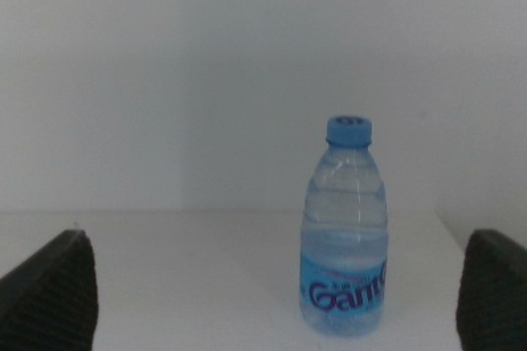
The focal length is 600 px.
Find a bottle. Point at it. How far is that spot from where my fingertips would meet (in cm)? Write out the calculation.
Where the fingertips would meet: at (275, 280), depth ≈ 11.9 cm
Bottle: at (346, 220), depth ≈ 42.0 cm
Forward = object depth − fingertip depth = 42.0 − 11.9 = 30.1 cm
Right of the fingertips ≈ 6.8 cm
Down from the fingertips ≈ 4.0 cm
Straight-line distance = √(forward² + right² + down²) = √(30.1² + 6.8² + 4.0²) = 31.1 cm
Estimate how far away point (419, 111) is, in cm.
61.8
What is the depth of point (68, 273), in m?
0.10
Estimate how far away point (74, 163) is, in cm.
63.6
